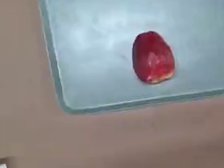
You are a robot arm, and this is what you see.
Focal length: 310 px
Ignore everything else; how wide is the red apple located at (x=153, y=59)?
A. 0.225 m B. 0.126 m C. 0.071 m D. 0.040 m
C.
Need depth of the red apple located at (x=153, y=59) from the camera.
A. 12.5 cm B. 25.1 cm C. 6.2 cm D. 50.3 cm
D.
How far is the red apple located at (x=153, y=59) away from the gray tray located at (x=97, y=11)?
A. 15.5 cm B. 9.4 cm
A.
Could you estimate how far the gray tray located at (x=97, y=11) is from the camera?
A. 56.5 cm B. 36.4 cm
A.
